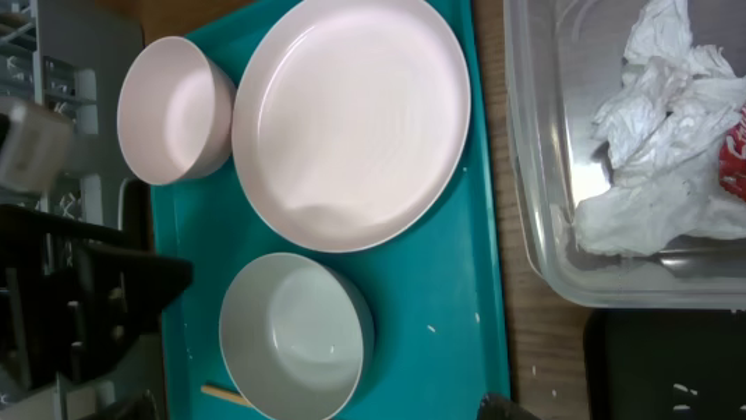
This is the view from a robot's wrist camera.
The red crinkled snack wrapper at (x=741, y=175) is positioned to the gripper's right.
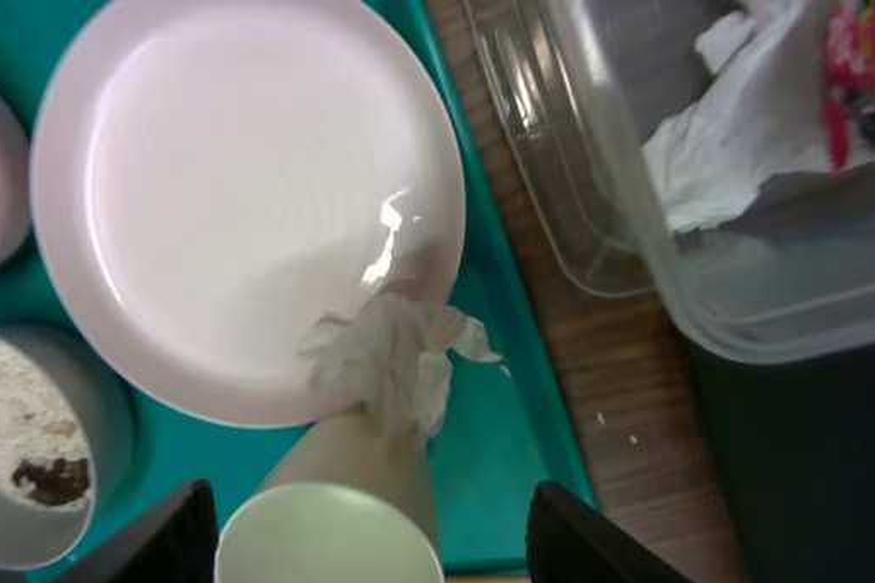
The plate at (x=250, y=185) is positioned to the gripper's left.
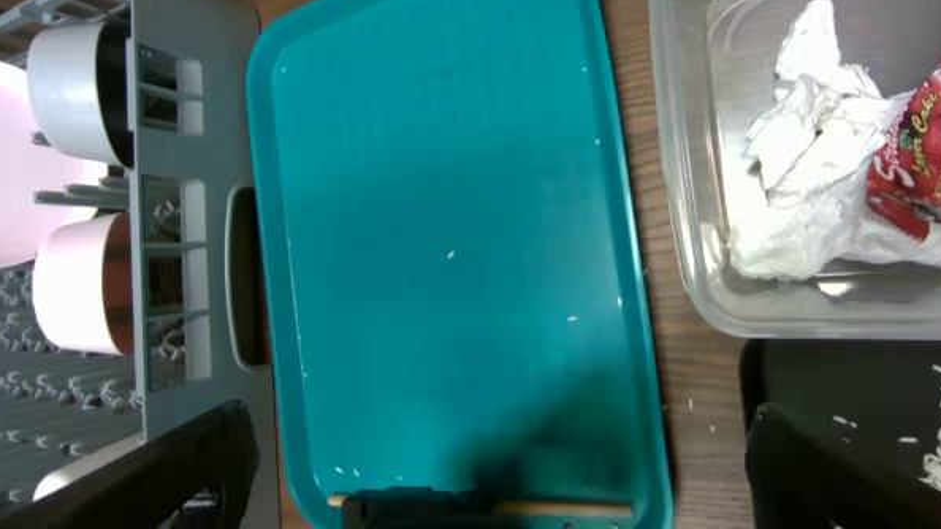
The red crinkled snack wrapper at (x=938, y=179) is positioned to the gripper's right.
